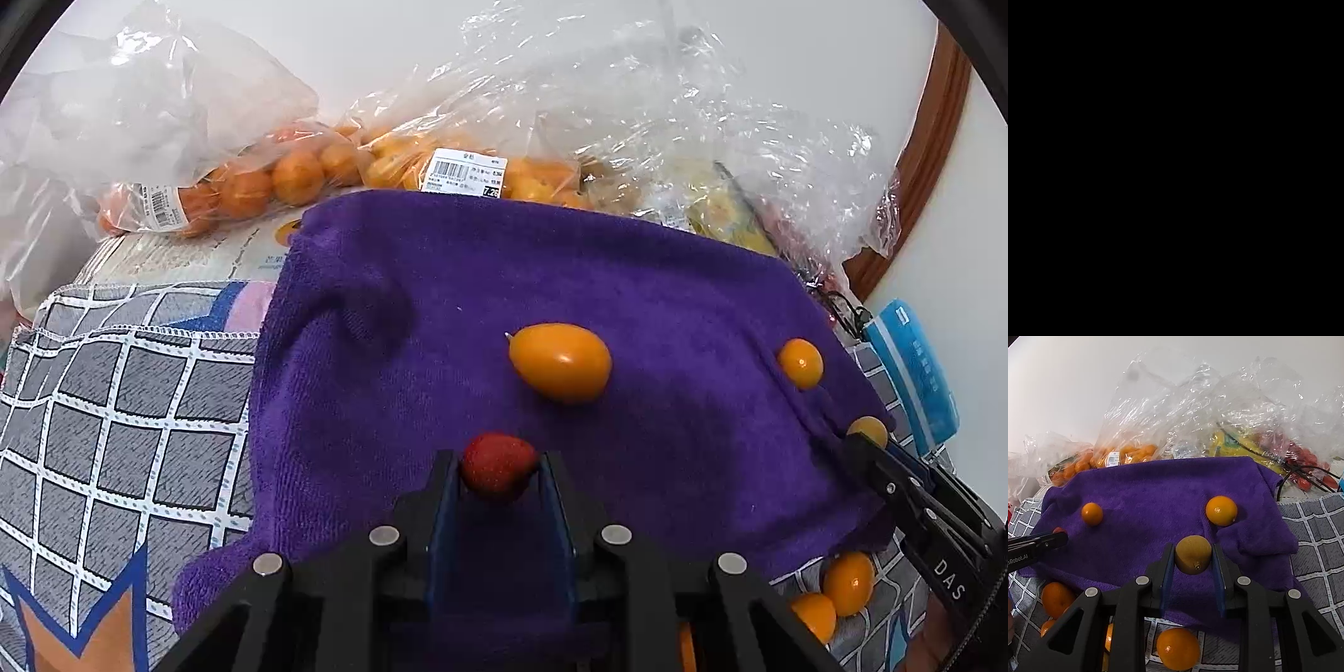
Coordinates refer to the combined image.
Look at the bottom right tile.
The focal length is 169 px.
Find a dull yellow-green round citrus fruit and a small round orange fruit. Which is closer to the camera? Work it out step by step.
Dull yellow-green round citrus fruit: at (1193, 554), depth ≈ 10.6 cm
Small round orange fruit: at (1221, 511), depth ≈ 17.4 cm
Comparison: 10.6 < 17.4
Closer to the camera: dull yellow-green round citrus fruit
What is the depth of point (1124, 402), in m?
0.276
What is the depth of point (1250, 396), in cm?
19.7
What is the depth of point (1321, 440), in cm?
24.8
